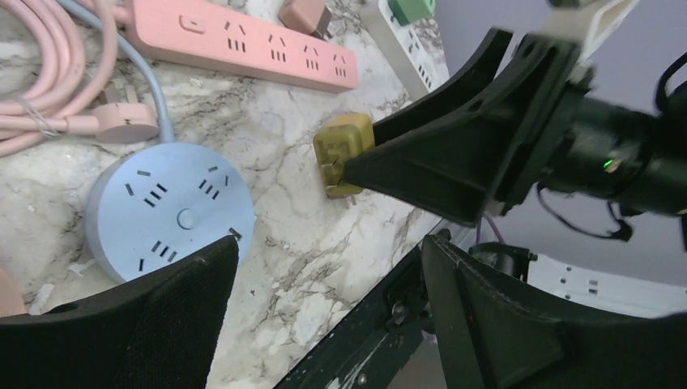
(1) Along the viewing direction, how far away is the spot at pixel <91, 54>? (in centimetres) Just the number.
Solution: 23.1
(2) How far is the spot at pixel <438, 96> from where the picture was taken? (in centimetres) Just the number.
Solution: 22.9
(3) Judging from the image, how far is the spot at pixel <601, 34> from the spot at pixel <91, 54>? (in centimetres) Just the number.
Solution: 29.9
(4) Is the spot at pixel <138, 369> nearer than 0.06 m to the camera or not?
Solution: No
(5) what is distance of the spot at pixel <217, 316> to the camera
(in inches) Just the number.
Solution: 4.9
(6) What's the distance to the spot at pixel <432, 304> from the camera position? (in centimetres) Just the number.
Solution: 13.4
